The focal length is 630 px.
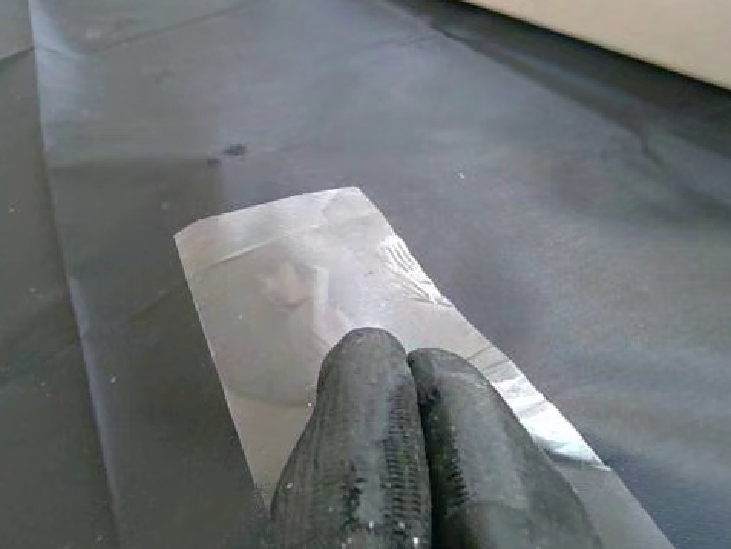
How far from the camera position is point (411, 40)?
0.971ft

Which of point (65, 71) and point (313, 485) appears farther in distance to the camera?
point (65, 71)

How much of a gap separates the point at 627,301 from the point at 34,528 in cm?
15.6

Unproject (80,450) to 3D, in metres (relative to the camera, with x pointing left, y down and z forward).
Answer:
(0.069, 0.043, 0.151)

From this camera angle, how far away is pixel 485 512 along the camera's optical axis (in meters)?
0.061

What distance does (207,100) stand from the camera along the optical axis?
276mm

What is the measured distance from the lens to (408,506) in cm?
6.1

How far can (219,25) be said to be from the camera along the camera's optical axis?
0.333m

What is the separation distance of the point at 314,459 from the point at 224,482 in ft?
0.256

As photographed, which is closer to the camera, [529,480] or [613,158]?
[529,480]

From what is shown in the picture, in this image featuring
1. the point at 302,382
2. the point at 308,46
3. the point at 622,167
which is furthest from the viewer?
the point at 308,46

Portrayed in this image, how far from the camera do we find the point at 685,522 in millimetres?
116

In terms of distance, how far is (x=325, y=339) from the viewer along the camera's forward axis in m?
0.143

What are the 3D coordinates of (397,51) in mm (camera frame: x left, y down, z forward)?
(-15, -103, 290)

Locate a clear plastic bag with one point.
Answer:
[295,292]

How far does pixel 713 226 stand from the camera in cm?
18.6

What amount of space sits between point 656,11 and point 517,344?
154 millimetres

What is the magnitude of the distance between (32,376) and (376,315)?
0.098 metres
